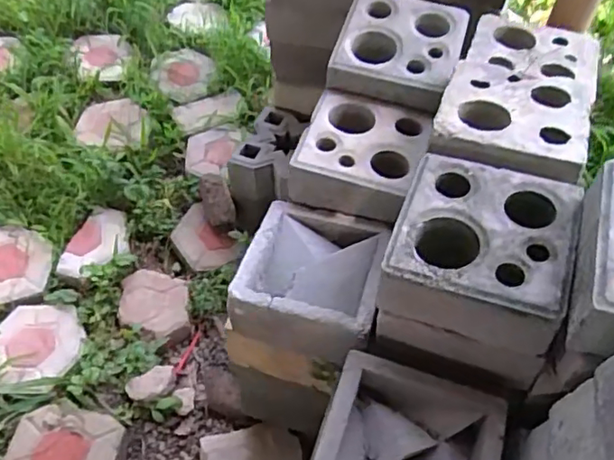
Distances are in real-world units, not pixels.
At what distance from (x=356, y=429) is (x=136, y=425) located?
584 mm

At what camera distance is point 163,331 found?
1225mm

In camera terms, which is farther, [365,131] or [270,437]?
[270,437]

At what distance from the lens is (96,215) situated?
4.630 ft

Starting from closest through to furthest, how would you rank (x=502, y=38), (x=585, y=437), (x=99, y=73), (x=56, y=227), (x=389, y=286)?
1. (x=585, y=437)
2. (x=389, y=286)
3. (x=502, y=38)
4. (x=56, y=227)
5. (x=99, y=73)

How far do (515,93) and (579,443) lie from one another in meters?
0.51

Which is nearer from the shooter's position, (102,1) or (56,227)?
(56,227)

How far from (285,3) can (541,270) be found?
75.9 centimetres

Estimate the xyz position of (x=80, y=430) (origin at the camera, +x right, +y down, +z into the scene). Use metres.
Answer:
(-0.413, 0.367, 1.079)

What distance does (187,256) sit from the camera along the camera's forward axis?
138.8cm

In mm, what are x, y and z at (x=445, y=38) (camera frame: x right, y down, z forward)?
(237, -329, 1016)

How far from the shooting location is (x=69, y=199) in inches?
53.60

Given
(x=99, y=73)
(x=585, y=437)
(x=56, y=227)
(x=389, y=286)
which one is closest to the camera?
(x=585, y=437)

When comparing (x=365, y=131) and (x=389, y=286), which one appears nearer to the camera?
(x=389, y=286)

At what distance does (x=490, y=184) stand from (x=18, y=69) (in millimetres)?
1454

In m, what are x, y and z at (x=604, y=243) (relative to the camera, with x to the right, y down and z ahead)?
(0.297, 0.014, 0.592)

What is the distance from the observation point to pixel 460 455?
716 mm

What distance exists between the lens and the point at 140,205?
4.628 ft

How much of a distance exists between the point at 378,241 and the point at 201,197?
0.64 metres

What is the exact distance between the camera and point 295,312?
791 mm

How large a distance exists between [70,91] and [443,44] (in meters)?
1.06

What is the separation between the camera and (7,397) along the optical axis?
1117 mm

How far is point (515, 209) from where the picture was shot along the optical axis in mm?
734
